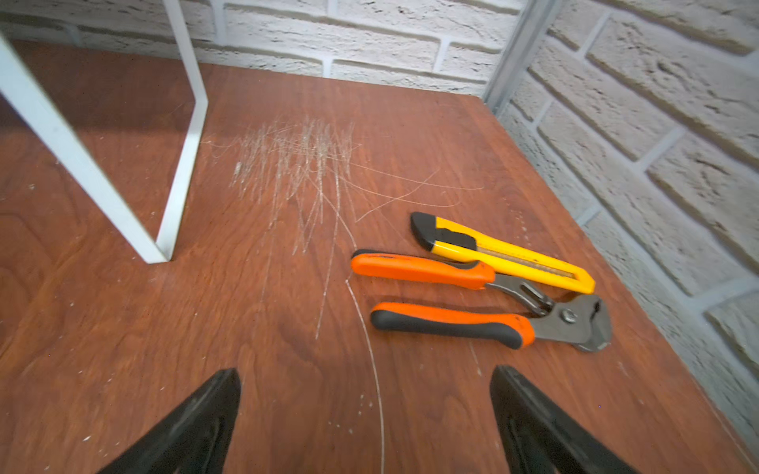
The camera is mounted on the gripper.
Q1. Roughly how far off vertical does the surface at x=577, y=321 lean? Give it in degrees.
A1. ~78°

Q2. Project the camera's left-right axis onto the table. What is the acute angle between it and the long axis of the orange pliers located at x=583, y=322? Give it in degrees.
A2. ~1°

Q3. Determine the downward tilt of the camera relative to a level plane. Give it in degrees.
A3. ~48°

